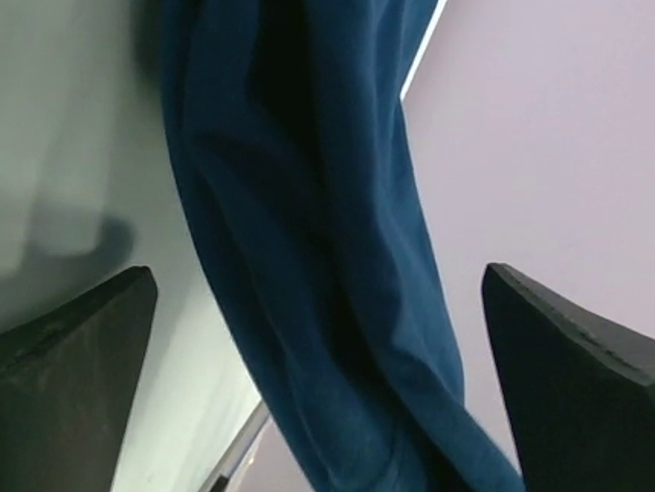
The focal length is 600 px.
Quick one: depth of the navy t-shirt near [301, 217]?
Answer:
123mm.
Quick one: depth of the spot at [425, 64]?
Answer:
633mm.
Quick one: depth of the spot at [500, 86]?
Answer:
624mm.
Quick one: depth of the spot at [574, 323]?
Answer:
104mm.
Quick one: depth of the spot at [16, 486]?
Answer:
85mm.
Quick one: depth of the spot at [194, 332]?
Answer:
251mm.
